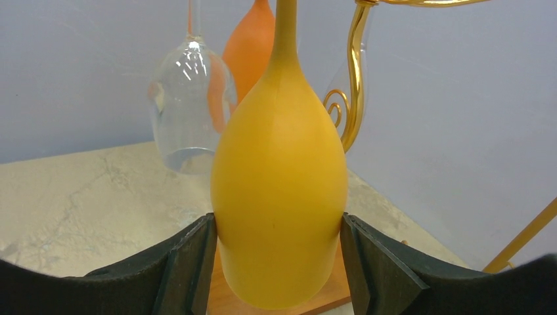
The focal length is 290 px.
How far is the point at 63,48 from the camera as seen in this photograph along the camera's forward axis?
419 millimetres

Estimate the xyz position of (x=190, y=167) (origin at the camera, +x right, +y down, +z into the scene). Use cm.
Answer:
(-7.7, 0.5, 23.5)

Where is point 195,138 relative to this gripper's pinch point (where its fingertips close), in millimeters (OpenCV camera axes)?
(-66, -53, 75)

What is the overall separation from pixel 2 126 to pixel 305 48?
56.4 centimetres

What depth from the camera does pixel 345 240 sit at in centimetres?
13.4

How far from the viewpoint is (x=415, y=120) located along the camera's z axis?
0.476 m

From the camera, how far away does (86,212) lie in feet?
1.263

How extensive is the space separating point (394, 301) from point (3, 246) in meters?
0.437

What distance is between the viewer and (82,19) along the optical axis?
413 mm

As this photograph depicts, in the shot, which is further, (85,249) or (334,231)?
(85,249)

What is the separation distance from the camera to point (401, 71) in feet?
1.583

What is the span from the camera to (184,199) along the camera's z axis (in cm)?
44.0

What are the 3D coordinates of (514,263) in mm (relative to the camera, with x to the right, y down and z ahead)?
(321, 143, 391)

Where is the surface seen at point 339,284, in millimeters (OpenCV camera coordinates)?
(68, 151, 346)

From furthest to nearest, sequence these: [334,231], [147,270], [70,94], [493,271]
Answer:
1. [70,94]
2. [493,271]
3. [334,231]
4. [147,270]

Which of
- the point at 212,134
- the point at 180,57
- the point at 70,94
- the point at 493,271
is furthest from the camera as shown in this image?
the point at 70,94

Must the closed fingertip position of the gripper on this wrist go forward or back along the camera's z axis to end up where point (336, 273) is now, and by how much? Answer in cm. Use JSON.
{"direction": "forward", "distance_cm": 21.3}

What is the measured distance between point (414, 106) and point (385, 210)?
0.188 m

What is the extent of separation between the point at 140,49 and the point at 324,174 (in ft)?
1.584

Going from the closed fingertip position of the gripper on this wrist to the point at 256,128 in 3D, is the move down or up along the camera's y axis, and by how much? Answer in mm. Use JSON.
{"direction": "up", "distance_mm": 49}

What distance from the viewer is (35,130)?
0.454m

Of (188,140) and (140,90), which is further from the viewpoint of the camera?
(140,90)

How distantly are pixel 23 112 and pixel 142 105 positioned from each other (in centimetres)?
17.0

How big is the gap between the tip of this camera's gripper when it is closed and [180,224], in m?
0.297

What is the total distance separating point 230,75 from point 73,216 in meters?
0.314

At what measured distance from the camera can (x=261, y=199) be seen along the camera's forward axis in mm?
117

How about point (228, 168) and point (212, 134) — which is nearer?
point (228, 168)
